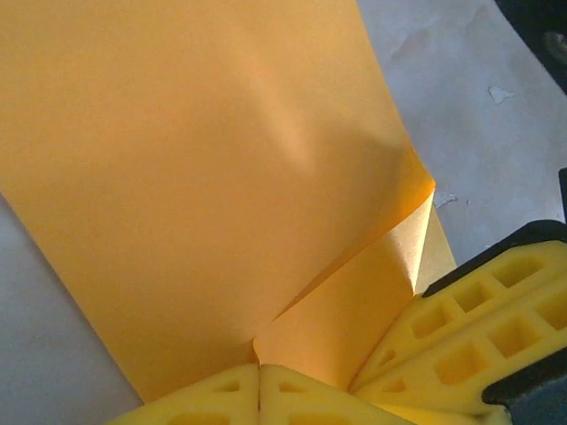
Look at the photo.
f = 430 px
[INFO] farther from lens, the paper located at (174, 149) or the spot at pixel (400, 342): The spot at pixel (400, 342)
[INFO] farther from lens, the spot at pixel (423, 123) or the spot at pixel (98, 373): The spot at pixel (423, 123)
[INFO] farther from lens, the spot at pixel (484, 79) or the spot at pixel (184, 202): The spot at pixel (484, 79)
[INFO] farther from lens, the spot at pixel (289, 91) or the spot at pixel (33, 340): The spot at pixel (289, 91)
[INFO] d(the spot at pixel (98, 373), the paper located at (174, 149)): 1.8 inches
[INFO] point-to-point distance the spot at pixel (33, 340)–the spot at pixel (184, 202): 1.5 inches
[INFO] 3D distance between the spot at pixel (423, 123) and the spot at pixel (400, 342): 2.6 inches
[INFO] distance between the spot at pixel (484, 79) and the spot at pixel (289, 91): 3.5 inches
